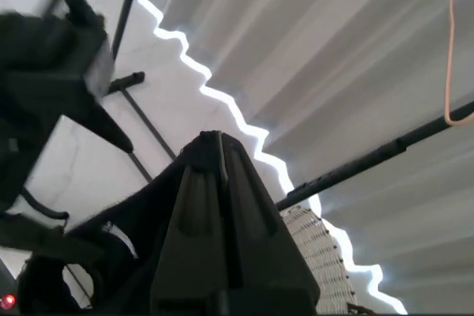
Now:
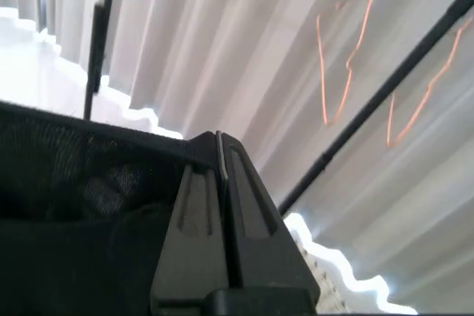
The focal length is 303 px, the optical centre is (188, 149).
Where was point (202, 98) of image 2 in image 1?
[252, 37]
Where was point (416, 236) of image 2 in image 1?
[436, 241]
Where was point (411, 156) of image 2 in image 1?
[471, 162]
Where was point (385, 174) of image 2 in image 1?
[431, 172]
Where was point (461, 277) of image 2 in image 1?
[465, 290]
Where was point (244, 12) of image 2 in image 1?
out of view
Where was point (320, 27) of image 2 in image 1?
out of view
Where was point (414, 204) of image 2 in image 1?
[449, 210]
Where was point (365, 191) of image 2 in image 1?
[399, 183]
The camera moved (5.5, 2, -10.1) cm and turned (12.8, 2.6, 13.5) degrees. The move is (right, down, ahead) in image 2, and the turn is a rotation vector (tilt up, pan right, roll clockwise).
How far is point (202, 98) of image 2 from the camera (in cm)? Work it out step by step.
Same point in image 1: (252, 37)
Lens distortion: small
Corrected for the turn = (252, 37) rotated by (-12.8, -2.6, -13.5) degrees = (216, 100)
Disparity in x = 216 - 202 = 14 px
Pixels from centre = 216 - 188 = 28 px
Depth = (focal length * move right - pixels from centre * move ahead) / disparity = (303 * 5.5 - 28 * (-10.1)) / 14 = (1666.5 - (-282.8)) / 14 = 1949.3 / 14 = 139.2 cm
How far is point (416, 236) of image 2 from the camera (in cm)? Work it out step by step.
Same point in image 1: (436, 241)
Lens distortion: too large to triangulate
Depth: about 113.3 cm
